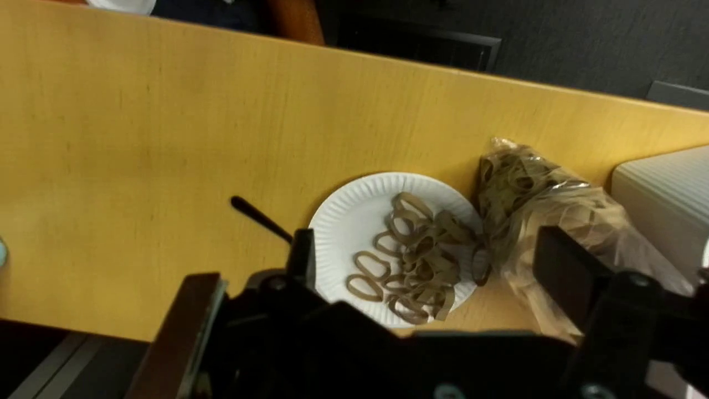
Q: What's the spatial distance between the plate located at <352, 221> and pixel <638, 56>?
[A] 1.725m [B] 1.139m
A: B
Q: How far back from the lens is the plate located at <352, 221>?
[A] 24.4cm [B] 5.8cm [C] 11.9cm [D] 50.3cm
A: D
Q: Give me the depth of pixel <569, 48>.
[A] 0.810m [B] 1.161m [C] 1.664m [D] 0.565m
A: B
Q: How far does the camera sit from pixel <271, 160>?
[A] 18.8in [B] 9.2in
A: A
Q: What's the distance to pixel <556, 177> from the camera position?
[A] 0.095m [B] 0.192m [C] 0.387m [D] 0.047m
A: C
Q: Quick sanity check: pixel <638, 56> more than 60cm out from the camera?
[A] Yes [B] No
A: A
